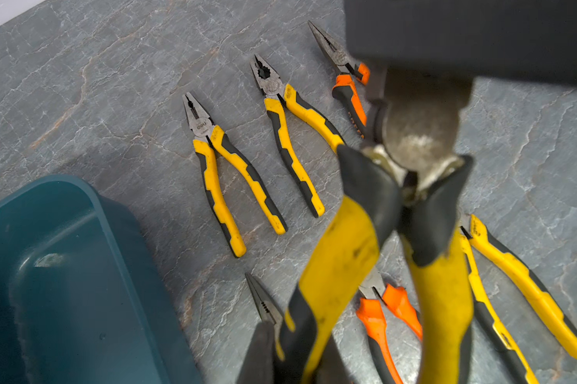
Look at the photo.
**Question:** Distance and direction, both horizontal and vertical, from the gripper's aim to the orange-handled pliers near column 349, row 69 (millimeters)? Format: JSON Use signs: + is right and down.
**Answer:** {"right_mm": 67, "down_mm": -69}

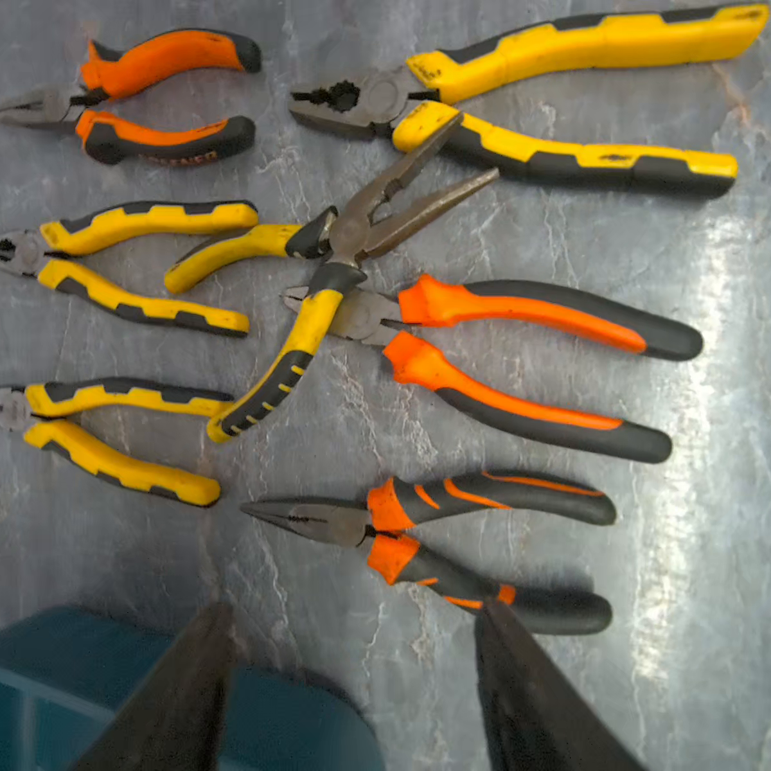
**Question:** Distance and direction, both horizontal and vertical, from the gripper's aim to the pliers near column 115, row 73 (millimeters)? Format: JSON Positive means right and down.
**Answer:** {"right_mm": -115, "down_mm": -119}

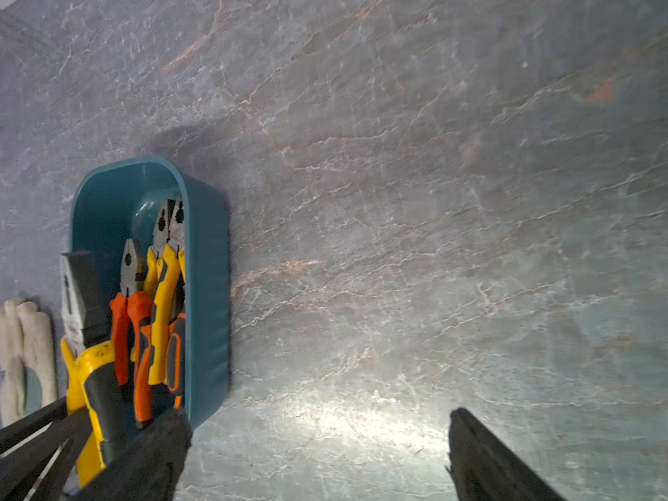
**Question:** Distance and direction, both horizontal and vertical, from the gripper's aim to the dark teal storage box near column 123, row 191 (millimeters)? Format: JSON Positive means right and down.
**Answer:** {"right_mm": -204, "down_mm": -6}

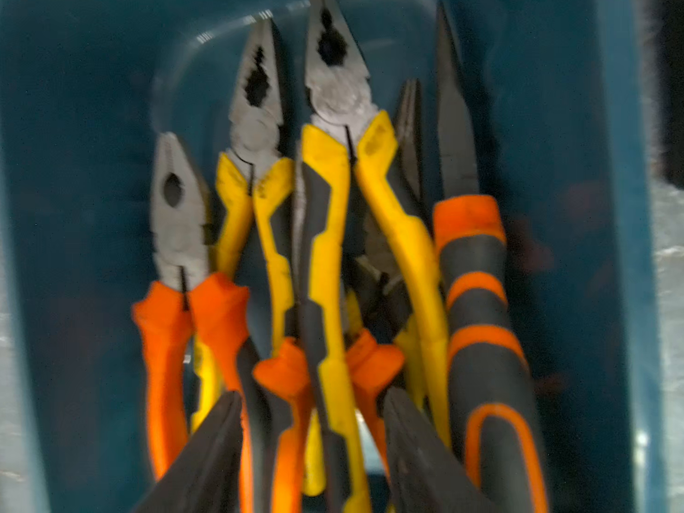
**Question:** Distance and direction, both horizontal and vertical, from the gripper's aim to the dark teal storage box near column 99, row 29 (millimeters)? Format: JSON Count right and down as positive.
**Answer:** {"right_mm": -84, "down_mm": -99}

